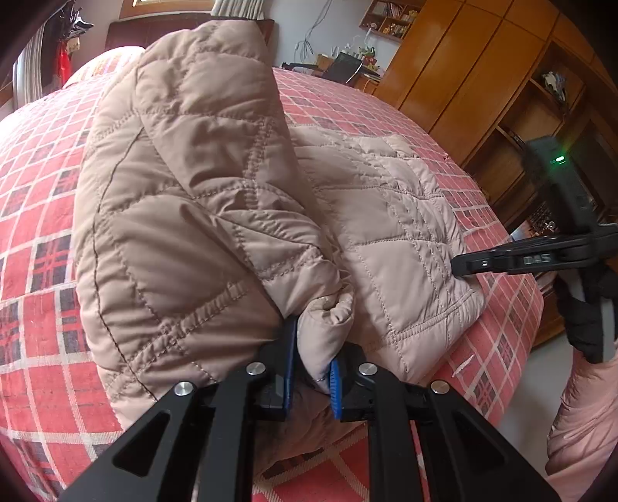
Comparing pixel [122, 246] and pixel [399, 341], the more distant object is pixel [399, 341].
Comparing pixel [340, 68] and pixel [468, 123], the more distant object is pixel [340, 68].
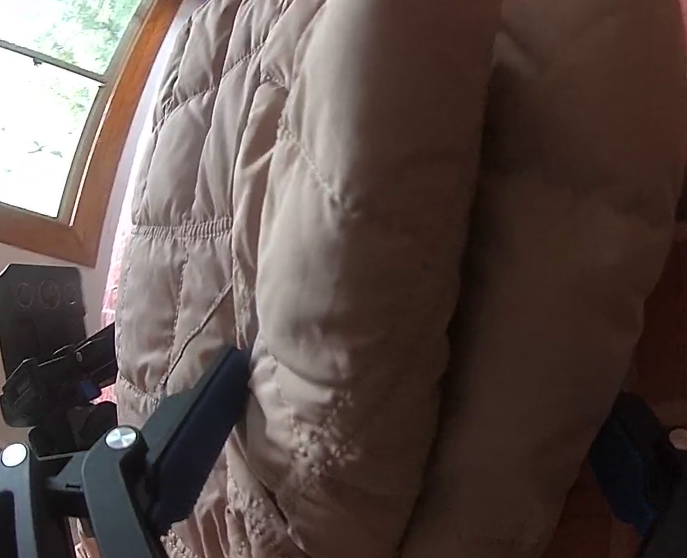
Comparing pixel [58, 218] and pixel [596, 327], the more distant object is pixel [58, 218].
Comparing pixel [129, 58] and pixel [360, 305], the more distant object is pixel [129, 58].
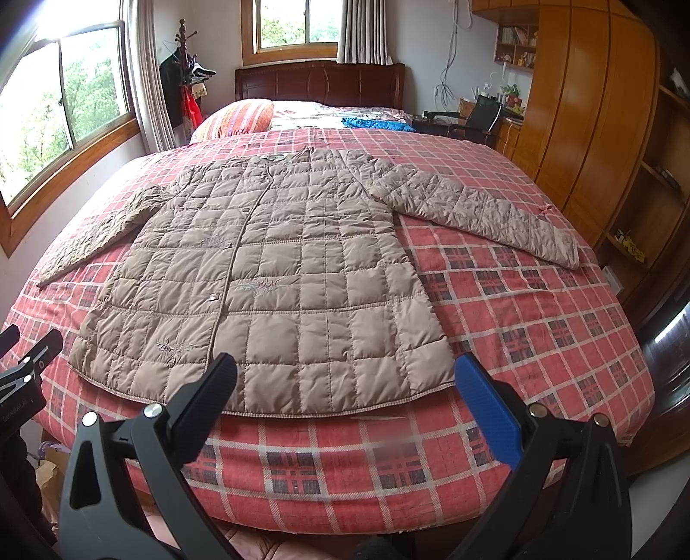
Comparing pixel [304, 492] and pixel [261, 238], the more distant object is pixel [261, 238].
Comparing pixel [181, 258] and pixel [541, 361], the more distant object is pixel [181, 258].
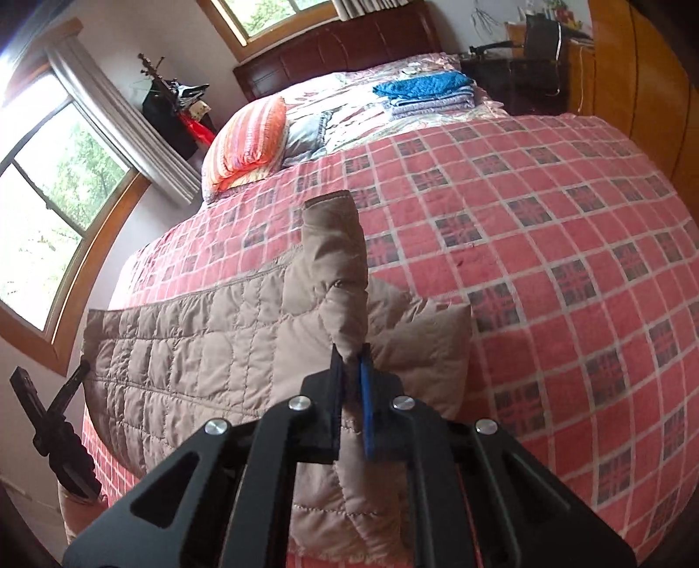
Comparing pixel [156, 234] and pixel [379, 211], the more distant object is pixel [156, 234].
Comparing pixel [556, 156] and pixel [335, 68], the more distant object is pixel [335, 68].
